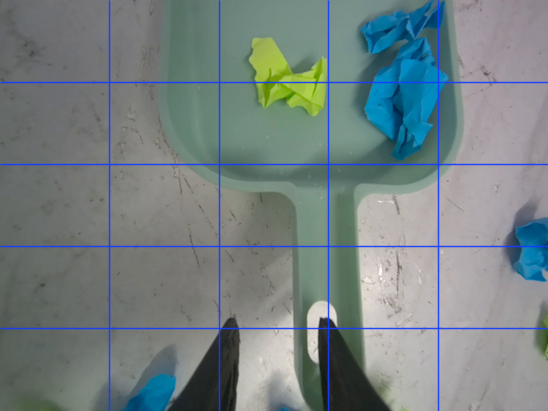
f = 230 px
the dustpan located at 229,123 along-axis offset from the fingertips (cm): 6.9
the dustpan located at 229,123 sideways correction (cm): 2.6 left
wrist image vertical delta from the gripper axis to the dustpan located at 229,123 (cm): 6.7 up
